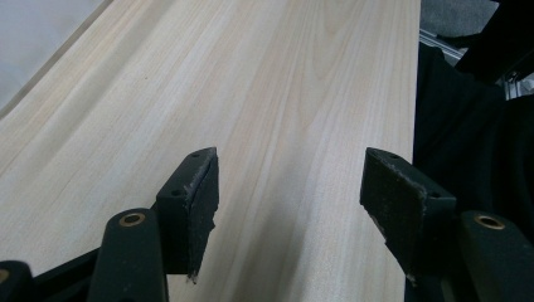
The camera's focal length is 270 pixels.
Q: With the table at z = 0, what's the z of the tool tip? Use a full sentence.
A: The fingertips are 2.9 centimetres off the table.
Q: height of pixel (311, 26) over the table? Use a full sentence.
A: Measured up from the table, pixel (311, 26) is at 0.0 centimetres.
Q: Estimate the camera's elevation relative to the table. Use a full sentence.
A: The lens's height over the table is 13.2 centimetres.
